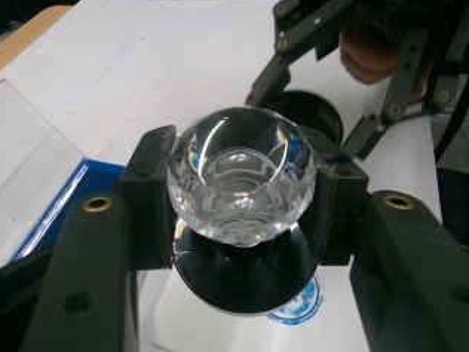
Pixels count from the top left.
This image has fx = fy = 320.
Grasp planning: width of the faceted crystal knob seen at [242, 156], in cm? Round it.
~4 cm
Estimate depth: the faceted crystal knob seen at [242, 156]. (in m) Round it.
~0.10 m
